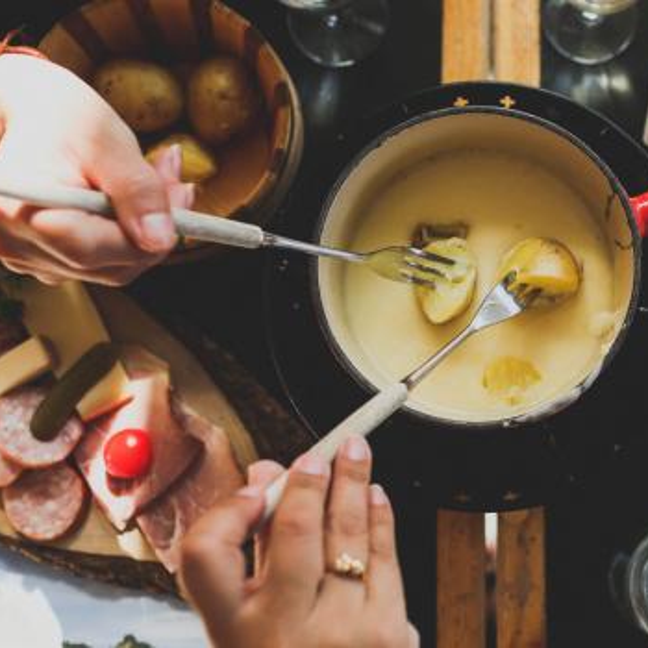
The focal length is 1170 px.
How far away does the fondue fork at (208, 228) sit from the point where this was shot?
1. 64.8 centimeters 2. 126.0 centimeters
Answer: 1
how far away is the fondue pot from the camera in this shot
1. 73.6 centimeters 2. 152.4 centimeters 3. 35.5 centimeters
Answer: 1
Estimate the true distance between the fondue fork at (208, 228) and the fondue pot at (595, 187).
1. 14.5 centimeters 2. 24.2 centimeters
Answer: 2
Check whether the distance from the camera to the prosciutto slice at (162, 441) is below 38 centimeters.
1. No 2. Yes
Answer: 1
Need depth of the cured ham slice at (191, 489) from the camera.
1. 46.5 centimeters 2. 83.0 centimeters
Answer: 2
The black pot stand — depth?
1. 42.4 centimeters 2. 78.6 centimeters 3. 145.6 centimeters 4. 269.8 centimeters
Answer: 2
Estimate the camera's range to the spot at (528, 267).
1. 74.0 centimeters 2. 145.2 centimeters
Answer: 1
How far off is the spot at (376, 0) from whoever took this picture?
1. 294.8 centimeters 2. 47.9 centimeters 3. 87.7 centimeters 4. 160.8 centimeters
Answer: 3
